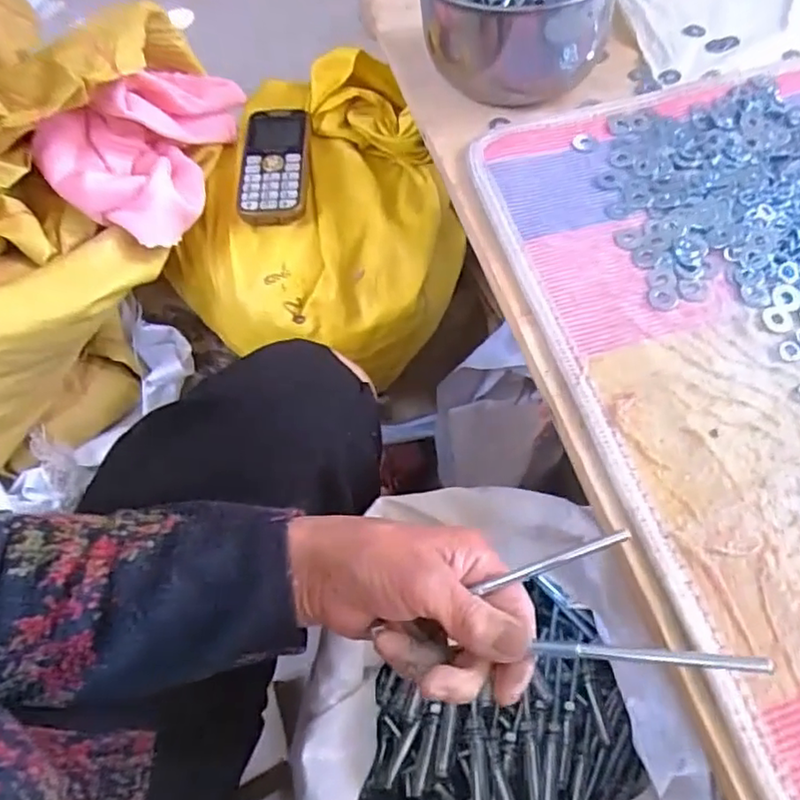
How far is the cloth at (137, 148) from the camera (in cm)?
53.6
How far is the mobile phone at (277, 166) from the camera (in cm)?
55.5
